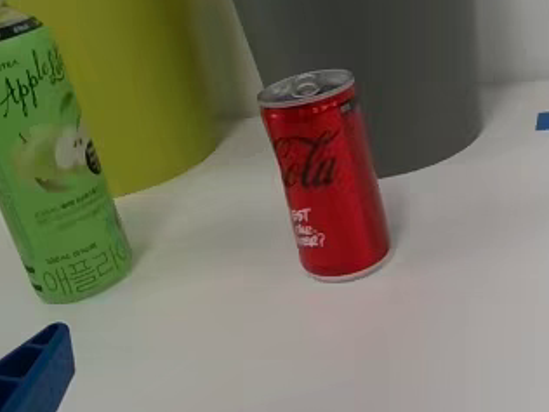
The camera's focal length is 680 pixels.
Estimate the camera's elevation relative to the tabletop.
197 mm.
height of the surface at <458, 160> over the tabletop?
0 mm.
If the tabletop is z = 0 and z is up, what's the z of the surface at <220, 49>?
75 mm.
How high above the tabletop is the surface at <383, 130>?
35 mm.
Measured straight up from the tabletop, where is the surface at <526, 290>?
0 mm.
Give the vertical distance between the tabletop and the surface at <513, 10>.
66 mm.
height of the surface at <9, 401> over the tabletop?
124 mm.
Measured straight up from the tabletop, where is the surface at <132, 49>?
115 mm.
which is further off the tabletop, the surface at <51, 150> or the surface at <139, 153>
The surface at <51, 150>.
